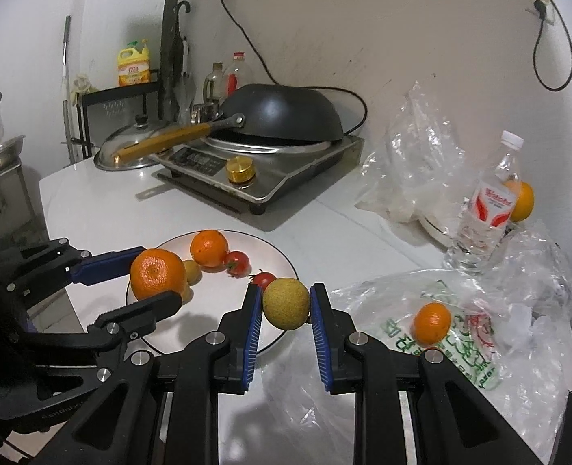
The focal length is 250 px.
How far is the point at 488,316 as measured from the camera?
20.0cm

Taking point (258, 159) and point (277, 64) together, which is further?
point (277, 64)

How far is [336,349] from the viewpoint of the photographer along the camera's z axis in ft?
0.251

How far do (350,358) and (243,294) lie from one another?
0.656ft

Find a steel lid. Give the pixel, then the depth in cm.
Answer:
(117, 140), 55.6 cm

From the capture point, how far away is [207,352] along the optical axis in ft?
0.235

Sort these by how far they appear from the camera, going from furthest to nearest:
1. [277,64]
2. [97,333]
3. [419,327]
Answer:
[277,64]
[419,327]
[97,333]

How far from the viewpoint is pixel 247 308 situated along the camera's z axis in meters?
0.099

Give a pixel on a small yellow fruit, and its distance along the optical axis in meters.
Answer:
(191, 271), 0.254 meters

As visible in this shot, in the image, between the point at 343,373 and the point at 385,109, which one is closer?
the point at 343,373

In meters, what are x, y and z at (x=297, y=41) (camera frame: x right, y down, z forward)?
(0.035, -0.563, 0.583)

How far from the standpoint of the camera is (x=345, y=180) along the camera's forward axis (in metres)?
0.556

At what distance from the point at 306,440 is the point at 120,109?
1308mm

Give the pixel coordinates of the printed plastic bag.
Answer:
[479, 357]

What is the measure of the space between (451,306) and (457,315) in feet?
0.049

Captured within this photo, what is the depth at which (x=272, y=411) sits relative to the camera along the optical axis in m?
0.166

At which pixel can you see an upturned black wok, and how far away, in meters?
(285, 116), 0.444 meters

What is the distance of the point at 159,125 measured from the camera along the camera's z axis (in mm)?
604

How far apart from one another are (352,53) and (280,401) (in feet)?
2.390

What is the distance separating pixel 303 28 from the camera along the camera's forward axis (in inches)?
21.66

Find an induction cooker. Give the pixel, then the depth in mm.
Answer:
(256,170), 358 mm

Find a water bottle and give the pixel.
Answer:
(491,211)

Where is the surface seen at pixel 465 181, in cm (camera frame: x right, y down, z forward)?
(26.5, -7.2, 29.4)
